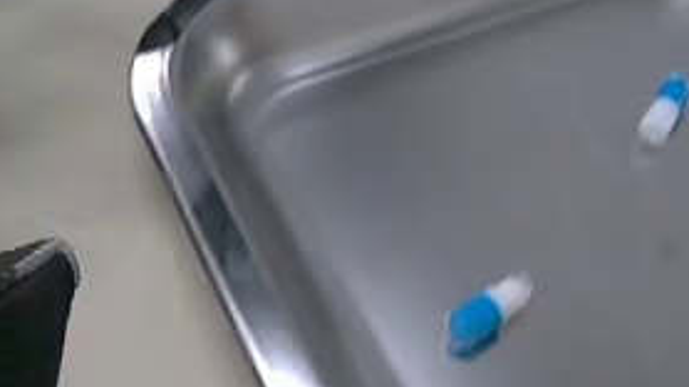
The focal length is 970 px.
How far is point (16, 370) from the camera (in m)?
0.08
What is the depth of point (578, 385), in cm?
19.9
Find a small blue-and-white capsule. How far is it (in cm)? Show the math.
Pixel: (484, 316)
Edge pixels: (450, 349), (524, 275)
Size in the image = √((524 − 450)² + (349 − 275)²) = 105 px
Actual size ≈ 2.3 cm
Distance = focal length × actual size / size in the image = 970 × 2.3 / 105 = 21.2 cm
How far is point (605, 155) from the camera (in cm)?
23.9
